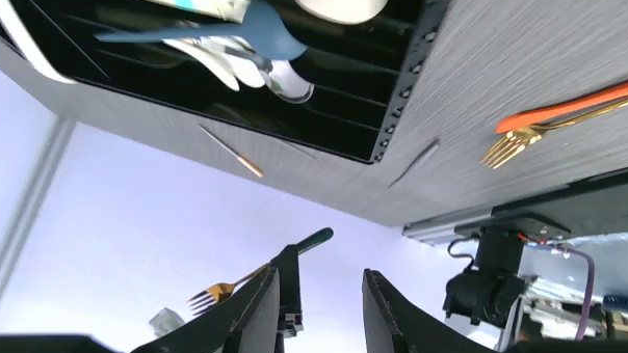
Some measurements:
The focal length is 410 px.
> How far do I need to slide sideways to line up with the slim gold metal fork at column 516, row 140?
right 6.3 inches
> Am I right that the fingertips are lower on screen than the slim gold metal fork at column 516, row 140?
yes
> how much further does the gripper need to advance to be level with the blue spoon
6.7 inches
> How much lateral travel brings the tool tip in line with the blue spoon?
left 1.5 inches
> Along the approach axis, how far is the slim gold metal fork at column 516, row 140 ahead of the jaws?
7.5 inches
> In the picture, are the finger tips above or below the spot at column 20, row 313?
above
